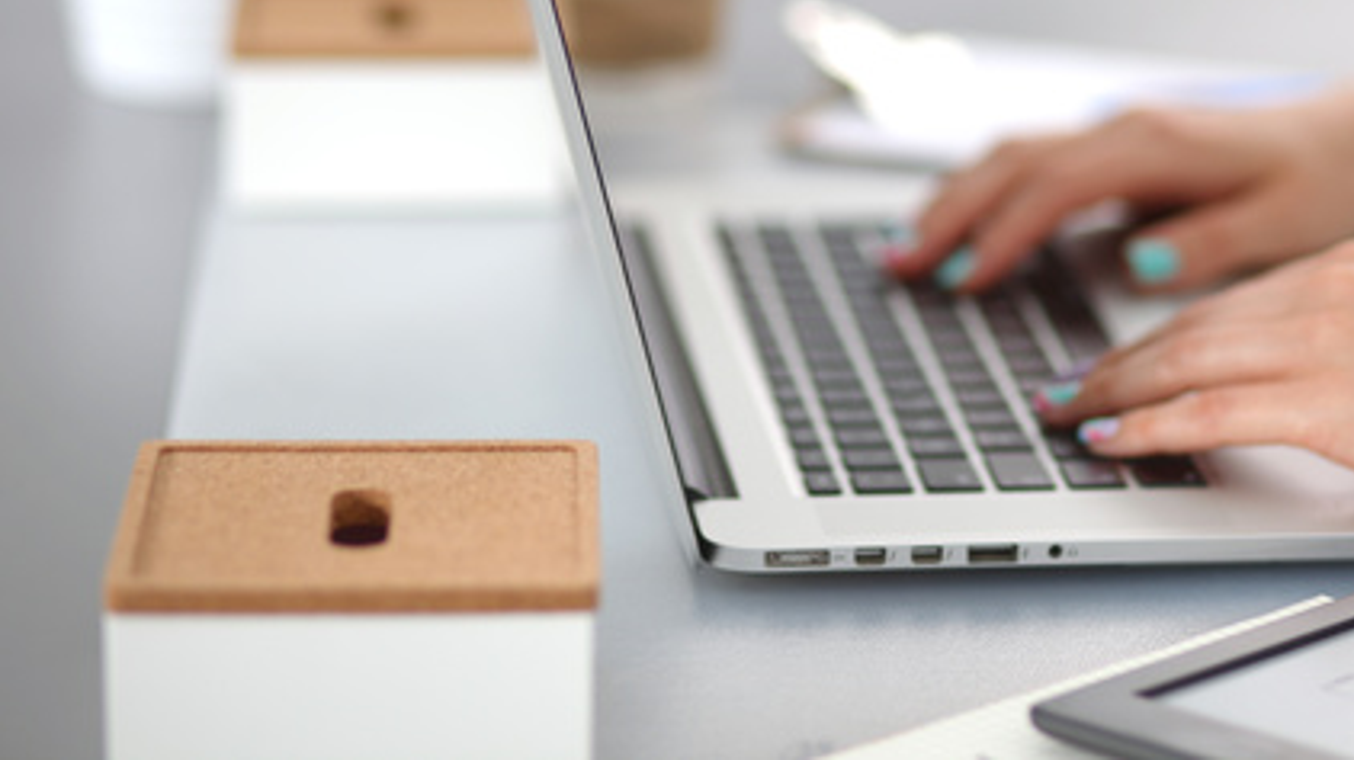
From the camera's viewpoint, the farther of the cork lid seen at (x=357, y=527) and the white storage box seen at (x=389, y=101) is the white storage box.
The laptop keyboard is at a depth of 38.1 inches.
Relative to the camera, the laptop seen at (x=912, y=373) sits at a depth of 38.0 inches.
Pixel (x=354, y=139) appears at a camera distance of 43.6 inches.
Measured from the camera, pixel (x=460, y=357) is 39.2 inches away.
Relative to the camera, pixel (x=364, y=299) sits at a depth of 40.7 inches.
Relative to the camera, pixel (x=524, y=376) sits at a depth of 38.8 inches.
